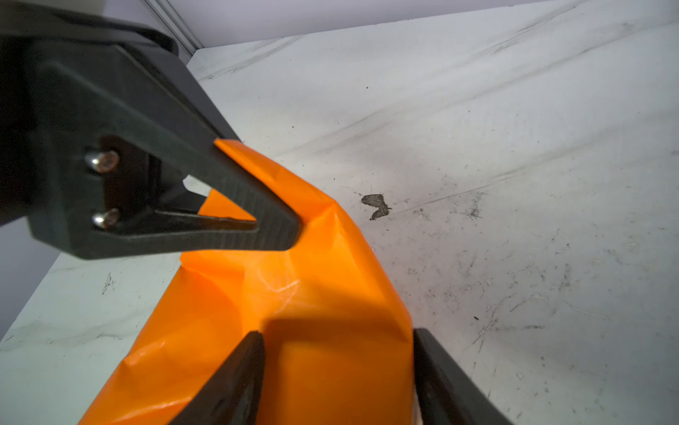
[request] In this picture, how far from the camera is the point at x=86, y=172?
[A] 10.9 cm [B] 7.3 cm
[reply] B
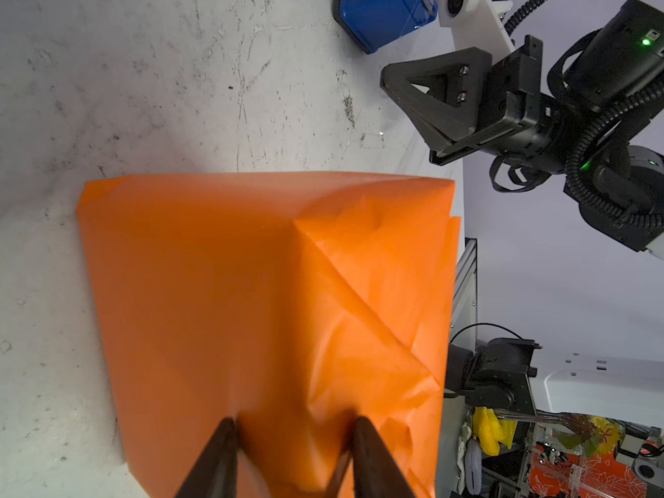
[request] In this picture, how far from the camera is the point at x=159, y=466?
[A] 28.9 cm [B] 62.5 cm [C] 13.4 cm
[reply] C
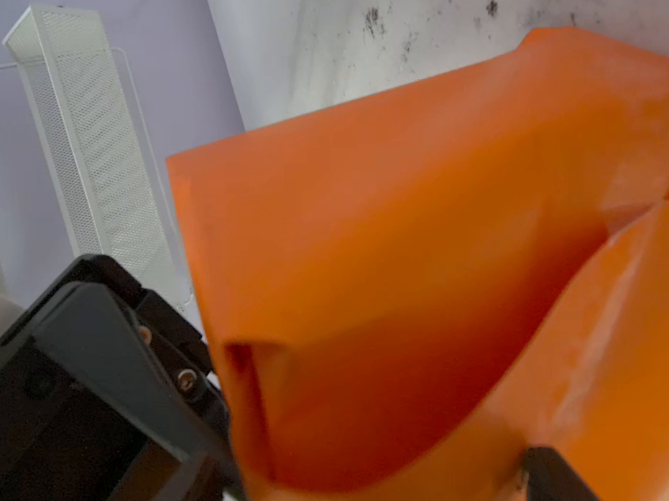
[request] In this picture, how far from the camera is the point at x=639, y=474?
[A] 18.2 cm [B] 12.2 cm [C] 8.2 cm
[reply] B
